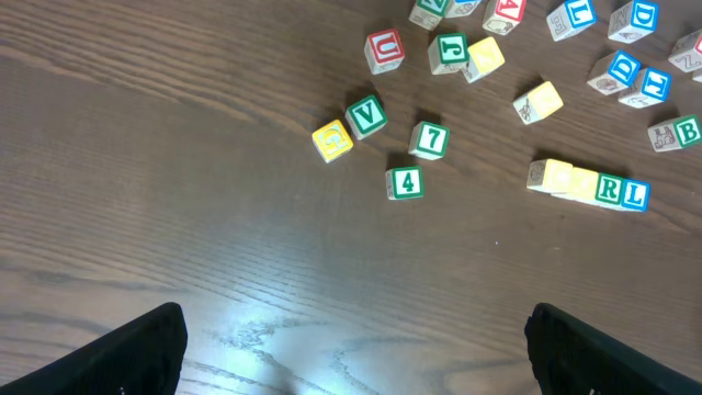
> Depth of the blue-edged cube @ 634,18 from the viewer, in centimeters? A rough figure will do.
approximately 38 cm
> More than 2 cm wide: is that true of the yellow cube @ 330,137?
yes
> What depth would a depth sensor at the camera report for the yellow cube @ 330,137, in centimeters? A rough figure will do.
approximately 34 cm
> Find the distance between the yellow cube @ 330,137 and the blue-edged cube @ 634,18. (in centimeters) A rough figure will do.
approximately 35 cm
